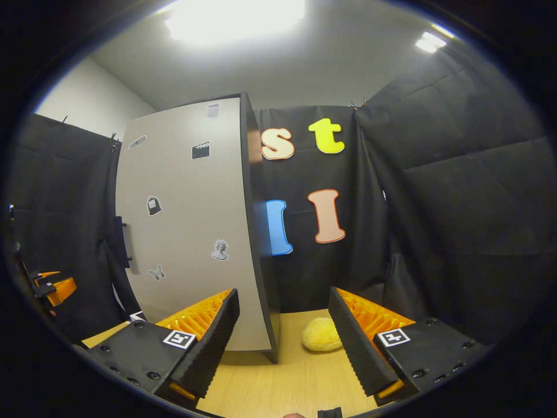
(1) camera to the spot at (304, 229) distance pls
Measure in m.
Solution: 0.93 metres
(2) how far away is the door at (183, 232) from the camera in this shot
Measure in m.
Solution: 0.43 metres
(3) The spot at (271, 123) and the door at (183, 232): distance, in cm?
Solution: 94 centimetres
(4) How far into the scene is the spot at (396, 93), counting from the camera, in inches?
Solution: 22 inches
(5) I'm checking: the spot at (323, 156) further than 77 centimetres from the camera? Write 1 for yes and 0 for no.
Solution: 1
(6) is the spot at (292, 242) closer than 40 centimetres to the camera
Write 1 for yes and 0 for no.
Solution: 0
